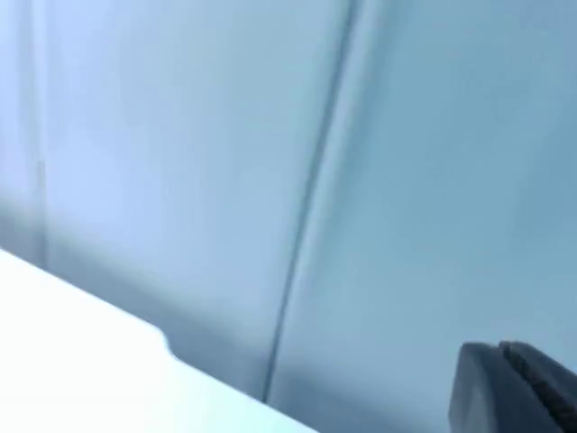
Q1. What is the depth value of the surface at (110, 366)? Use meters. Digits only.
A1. 0.623

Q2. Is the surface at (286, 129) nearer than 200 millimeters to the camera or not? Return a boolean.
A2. false

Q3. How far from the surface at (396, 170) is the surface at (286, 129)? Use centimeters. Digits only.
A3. 11.5

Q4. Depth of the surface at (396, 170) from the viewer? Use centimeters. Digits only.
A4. 50.0

